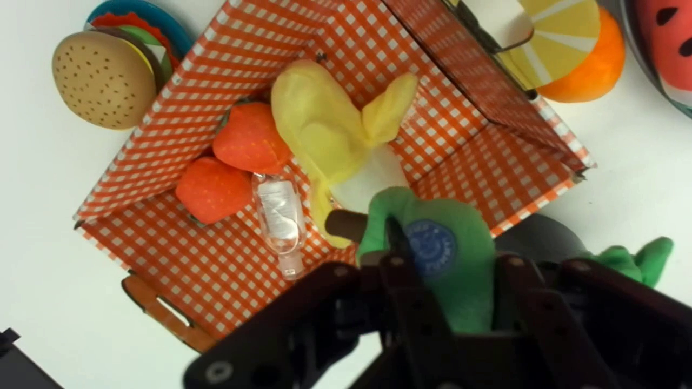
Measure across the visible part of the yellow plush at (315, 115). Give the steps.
True span ≈ 7.7 cm
Opposite edges: (273, 84), (369, 155)
Span in pixels = √((369 - 273)² + (155 - 84)²) = 119 px
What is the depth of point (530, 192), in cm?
20.8
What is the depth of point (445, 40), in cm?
21.2
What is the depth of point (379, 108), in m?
0.26
